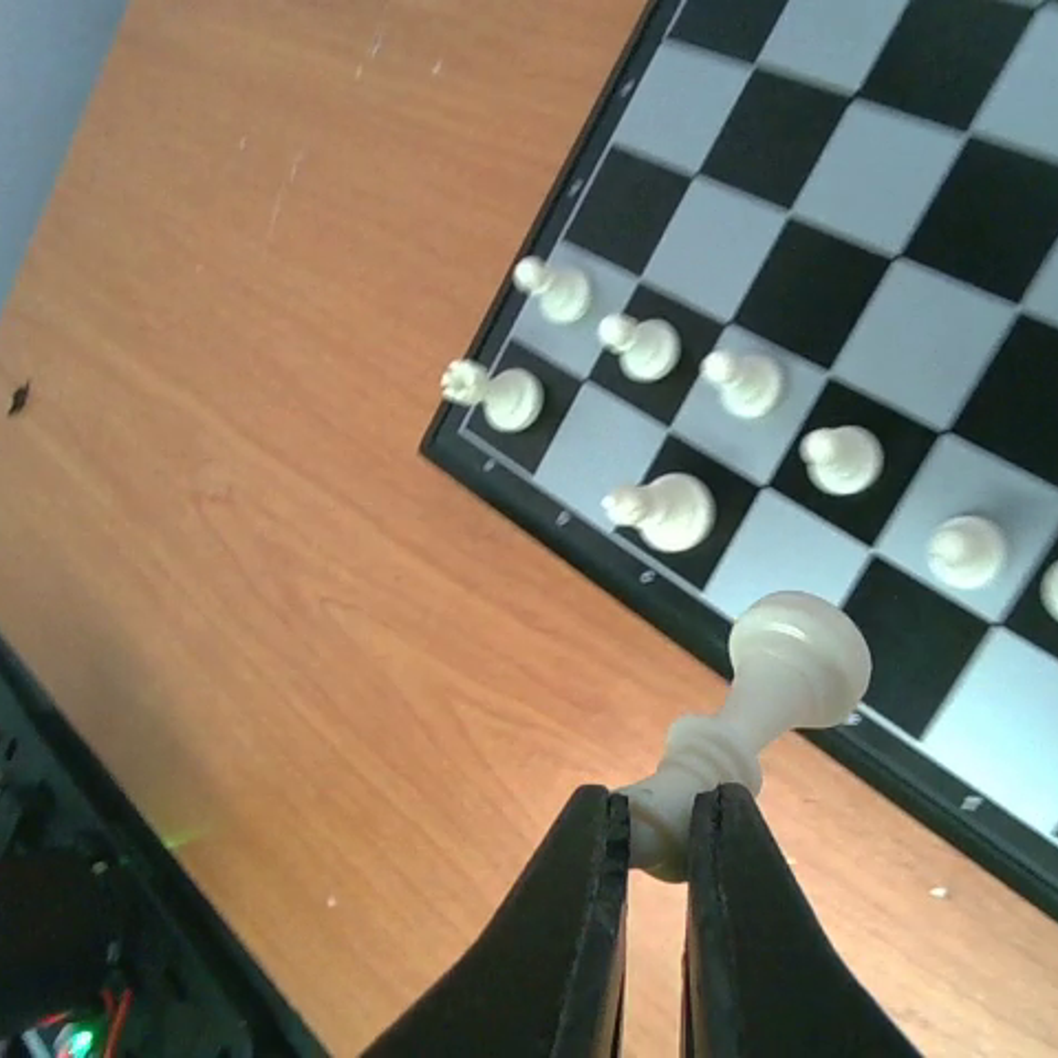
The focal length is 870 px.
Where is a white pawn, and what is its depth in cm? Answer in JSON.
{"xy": [646, 347], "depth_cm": 22.5}
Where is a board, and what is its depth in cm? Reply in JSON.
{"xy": [1039, 243], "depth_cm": 19.1}
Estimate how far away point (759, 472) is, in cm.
21.6
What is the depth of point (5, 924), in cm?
29.4
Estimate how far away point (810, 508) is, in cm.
20.9
